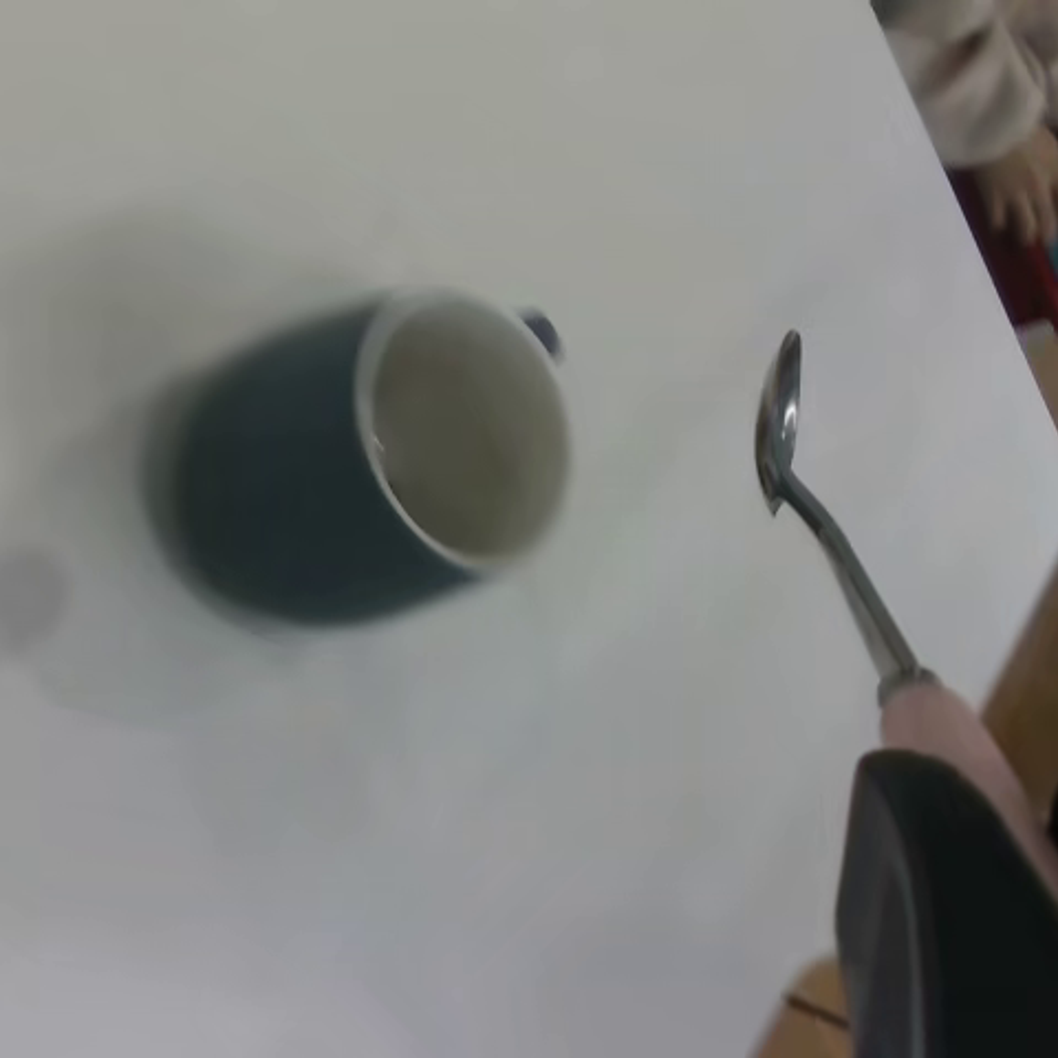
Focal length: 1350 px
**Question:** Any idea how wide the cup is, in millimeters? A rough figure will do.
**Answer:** 79 millimeters

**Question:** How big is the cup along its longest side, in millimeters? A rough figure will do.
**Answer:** 121 millimeters

